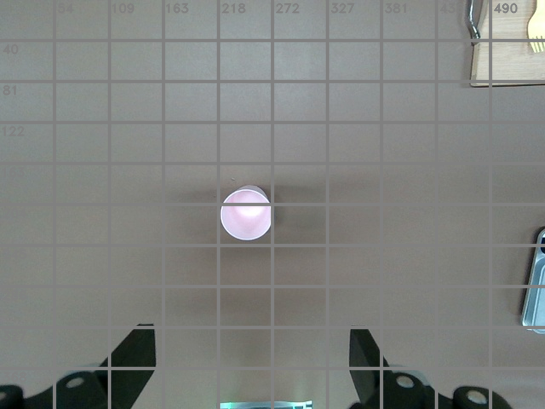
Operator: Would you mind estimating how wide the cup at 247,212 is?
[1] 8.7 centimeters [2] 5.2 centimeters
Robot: 1
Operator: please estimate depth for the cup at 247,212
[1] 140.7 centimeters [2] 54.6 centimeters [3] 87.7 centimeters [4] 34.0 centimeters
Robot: 2
